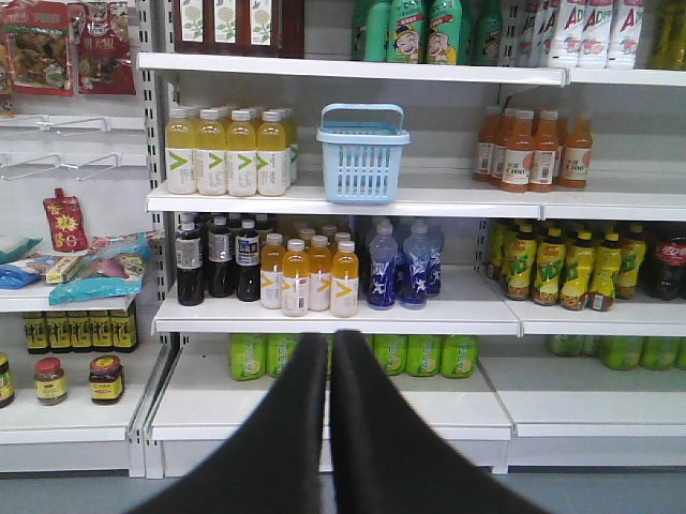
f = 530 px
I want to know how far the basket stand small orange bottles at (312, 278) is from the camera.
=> 1272mm
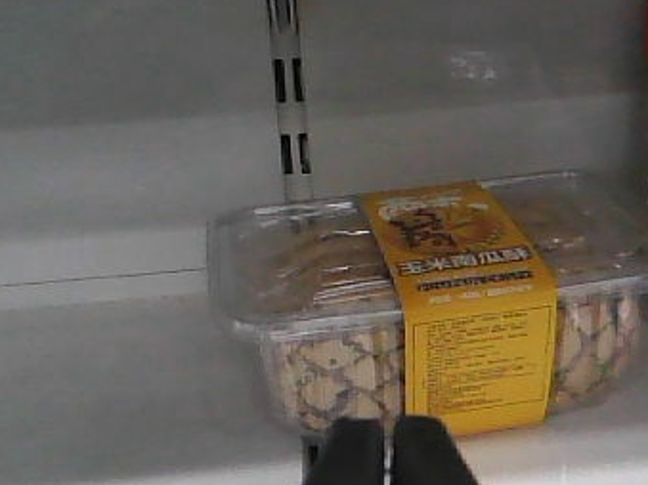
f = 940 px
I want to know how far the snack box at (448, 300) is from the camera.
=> 430mm
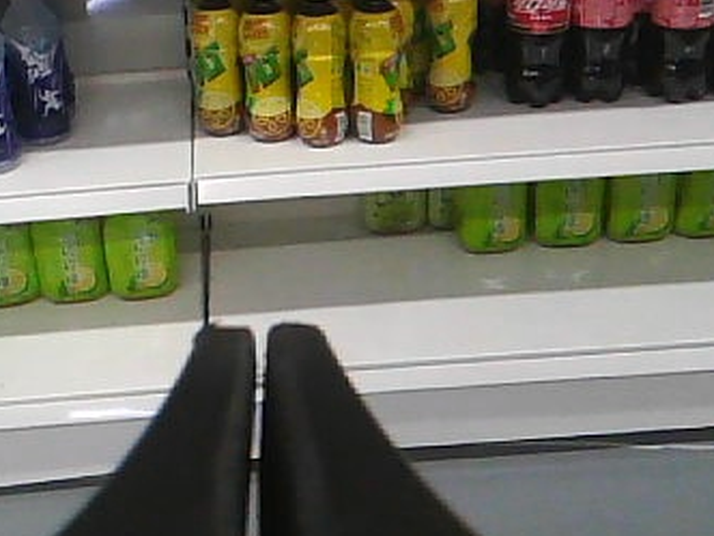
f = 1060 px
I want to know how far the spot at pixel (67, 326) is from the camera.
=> 1439mm
